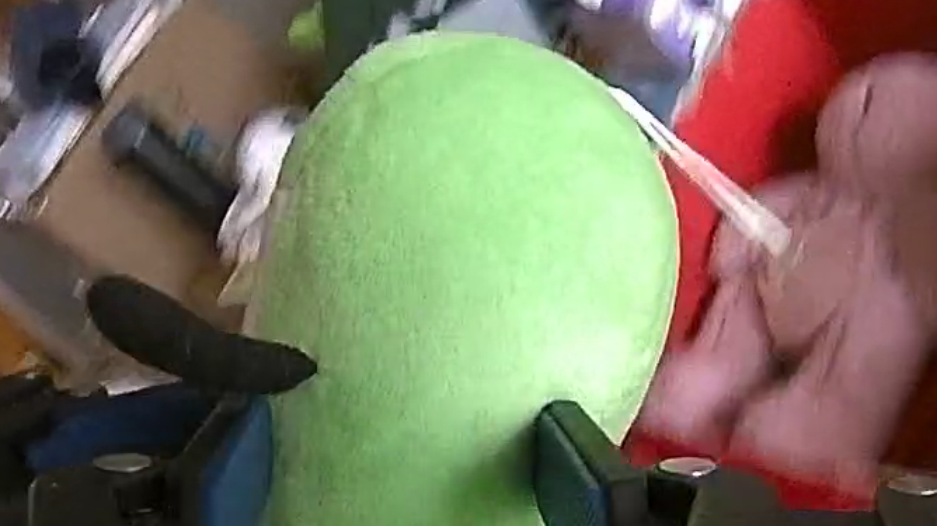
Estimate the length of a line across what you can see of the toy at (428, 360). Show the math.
True size ≈ 5.5 cm
Opposite edges: (247, 302), (628, 426)
Size in pixels = sqrt((628 - 247)^2 + (426 - 302)^2) = 401 px
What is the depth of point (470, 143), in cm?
13.8
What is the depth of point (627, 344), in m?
0.14
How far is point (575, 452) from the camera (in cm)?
11.4
